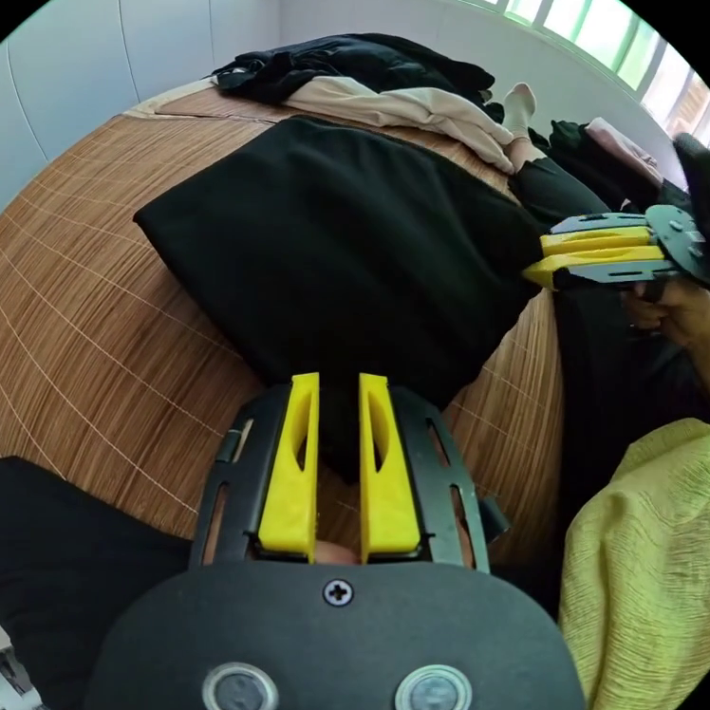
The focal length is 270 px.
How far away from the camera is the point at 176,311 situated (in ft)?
0.78

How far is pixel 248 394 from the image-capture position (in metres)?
0.22

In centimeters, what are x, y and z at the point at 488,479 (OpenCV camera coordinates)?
(13.8, 12.3, 23.5)

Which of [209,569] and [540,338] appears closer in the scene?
[209,569]

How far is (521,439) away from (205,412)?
0.33 metres

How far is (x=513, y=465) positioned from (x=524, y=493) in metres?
0.04

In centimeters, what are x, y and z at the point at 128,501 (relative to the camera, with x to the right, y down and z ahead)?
(-20.0, 12.4, 15.9)

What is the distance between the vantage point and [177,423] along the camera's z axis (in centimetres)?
19.8

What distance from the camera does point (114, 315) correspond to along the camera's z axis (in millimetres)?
222

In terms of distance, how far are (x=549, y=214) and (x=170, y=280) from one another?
608mm

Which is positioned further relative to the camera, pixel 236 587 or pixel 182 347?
pixel 182 347

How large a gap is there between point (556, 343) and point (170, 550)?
50.4 cm

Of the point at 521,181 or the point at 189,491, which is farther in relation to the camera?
the point at 521,181

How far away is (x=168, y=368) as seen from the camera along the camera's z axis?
0.21 meters

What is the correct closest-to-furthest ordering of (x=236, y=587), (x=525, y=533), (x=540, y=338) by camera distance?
(x=236, y=587), (x=525, y=533), (x=540, y=338)

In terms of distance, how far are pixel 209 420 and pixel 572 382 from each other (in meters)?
0.42

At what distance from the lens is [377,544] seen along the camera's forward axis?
0.06m

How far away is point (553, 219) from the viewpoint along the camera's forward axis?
0.39m

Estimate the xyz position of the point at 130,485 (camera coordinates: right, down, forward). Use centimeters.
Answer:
(-19.9, 11.0, 16.6)

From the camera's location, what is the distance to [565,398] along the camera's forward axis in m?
0.29

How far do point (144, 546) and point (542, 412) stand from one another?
0.44 m

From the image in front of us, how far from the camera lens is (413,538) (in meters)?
0.06

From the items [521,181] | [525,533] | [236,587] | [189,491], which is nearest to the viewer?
[236,587]
